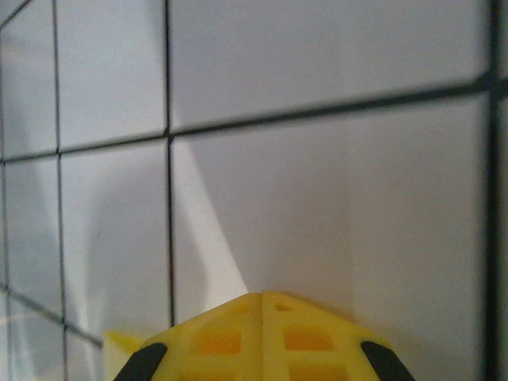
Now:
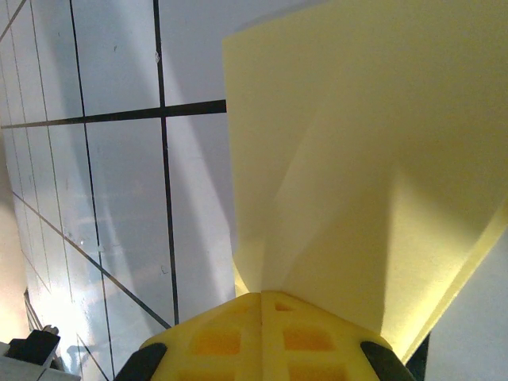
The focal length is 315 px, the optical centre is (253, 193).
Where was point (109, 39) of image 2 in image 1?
[31, 252]
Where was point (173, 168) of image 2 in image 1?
[69, 363]
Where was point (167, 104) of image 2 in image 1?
[66, 320]
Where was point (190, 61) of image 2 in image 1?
[80, 305]
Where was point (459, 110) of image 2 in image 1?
out of view
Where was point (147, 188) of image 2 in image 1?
[52, 367]
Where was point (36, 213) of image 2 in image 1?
out of view
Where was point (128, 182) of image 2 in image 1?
[39, 356]
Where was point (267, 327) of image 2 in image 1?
on the gripper
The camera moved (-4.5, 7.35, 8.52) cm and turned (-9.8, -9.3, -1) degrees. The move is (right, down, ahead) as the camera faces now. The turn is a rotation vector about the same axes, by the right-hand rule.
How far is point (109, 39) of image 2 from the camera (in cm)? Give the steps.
Same point in image 1: (31, 252)
Lens distortion: small
Corrected for the turn = (31, 252) rotated by (9.8, 9.3, 1) degrees = (102, 191)
Shift in y = 191 - 39 = 152 px
Pixels from centre = 191 - 193 = -2 px
Depth = (focal length * move down - pixels from centre * move ahead) / shift = (315 * 7.35 - (-2) * 8.52) / 152 = (2315.25 - (-17.04)) / 152 = 2332.29 / 152 = 15.3 cm
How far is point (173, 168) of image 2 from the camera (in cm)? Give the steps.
Same point in image 1: (69, 363)
Lens distortion: small
Corrected for the turn = (69, 363) rotated by (9.8, 9.3, 1) degrees = (140, 287)
Shift in y = 287 - 168 = 119 px
Pixels from centre = 287 - 193 = 94 px
Depth = (focal length * move down - pixels from centre * move ahead) / shift = (315 * 7.35 - 94 * 8.52) / 119 = (2315.25 - 800.88) / 119 = 1514.37 / 119 = 12.7 cm
